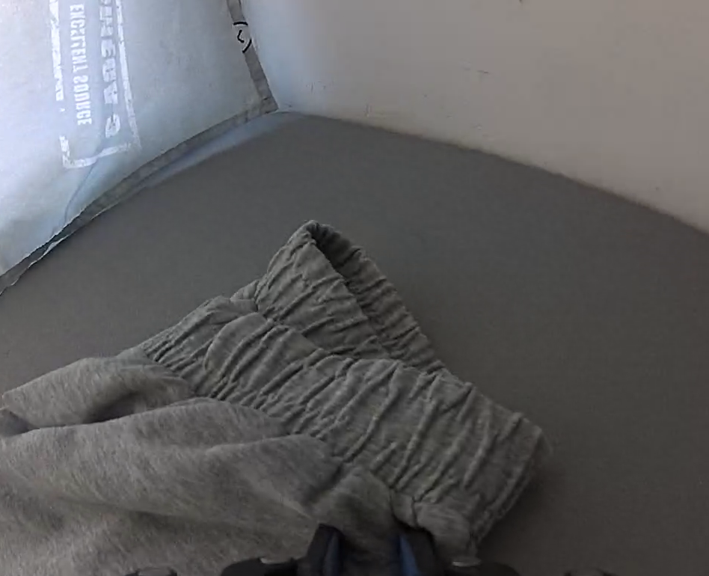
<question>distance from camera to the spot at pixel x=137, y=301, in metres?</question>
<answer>Roughly 0.294 metres.</answer>
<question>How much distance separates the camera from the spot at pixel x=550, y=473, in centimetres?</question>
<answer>Approximately 17.5 centimetres.</answer>
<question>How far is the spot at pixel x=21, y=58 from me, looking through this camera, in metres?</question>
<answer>It's roughly 0.303 metres from the lens.</answer>
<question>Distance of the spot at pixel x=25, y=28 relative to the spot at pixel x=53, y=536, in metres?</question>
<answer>~0.318 metres</answer>
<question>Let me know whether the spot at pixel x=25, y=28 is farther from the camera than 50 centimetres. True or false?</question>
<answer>False</answer>
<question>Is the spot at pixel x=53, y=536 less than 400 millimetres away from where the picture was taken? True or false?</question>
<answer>True</answer>
